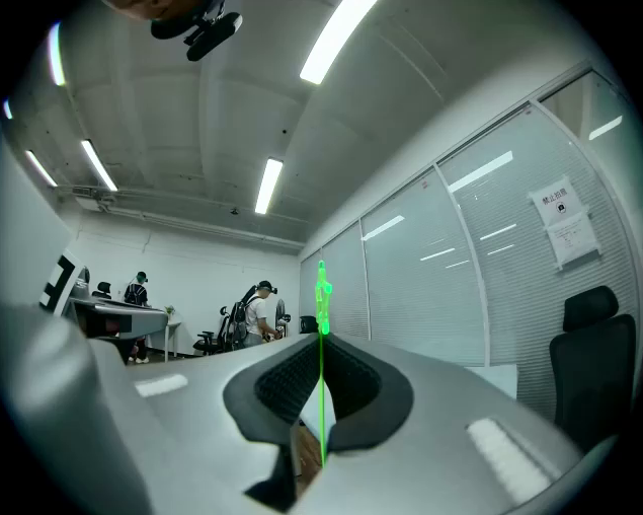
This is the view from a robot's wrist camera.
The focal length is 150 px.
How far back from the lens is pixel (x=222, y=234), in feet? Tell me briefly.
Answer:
Relative to the camera, pixel (x=222, y=234) sits at a depth of 10.3 feet.
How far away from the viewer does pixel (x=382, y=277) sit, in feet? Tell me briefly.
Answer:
Pixel (x=382, y=277) lies at roughly 5.2 feet from the camera.
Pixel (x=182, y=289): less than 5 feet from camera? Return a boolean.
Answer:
False
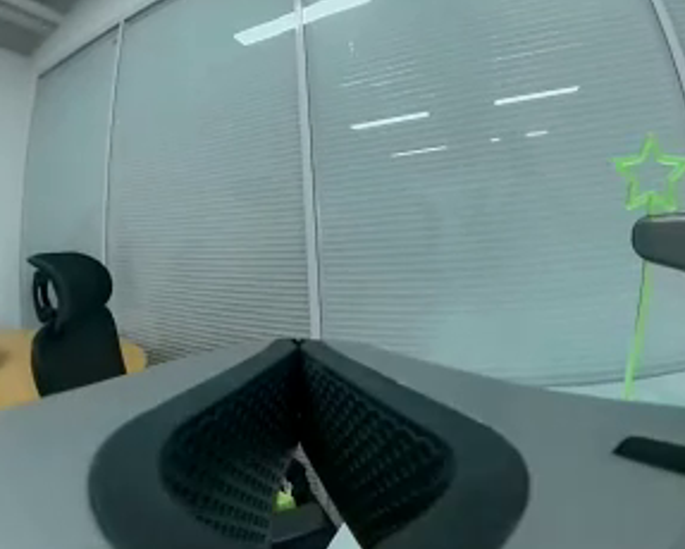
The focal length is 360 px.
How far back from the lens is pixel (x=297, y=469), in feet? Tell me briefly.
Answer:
Relative to the camera, pixel (x=297, y=469) sits at a depth of 3.8 feet.
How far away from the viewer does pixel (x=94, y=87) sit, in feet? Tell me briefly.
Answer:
Pixel (x=94, y=87) lies at roughly 5.2 feet from the camera.
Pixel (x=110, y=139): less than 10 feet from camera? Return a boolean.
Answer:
True
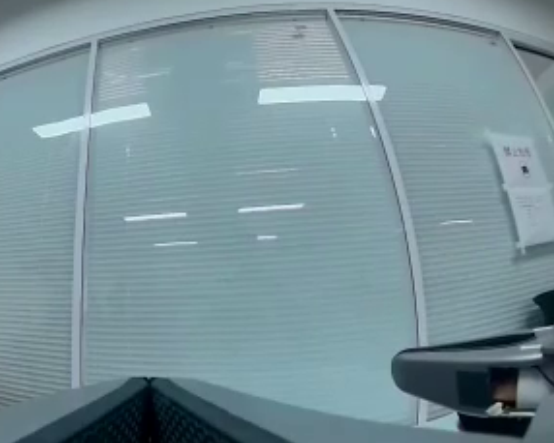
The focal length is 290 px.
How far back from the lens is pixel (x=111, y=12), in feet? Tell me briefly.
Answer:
Relative to the camera, pixel (x=111, y=12) sits at a depth of 3.9 feet.
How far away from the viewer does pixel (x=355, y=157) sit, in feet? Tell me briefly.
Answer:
Pixel (x=355, y=157) lies at roughly 3.7 feet from the camera.
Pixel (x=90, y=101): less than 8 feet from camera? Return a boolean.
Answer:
True
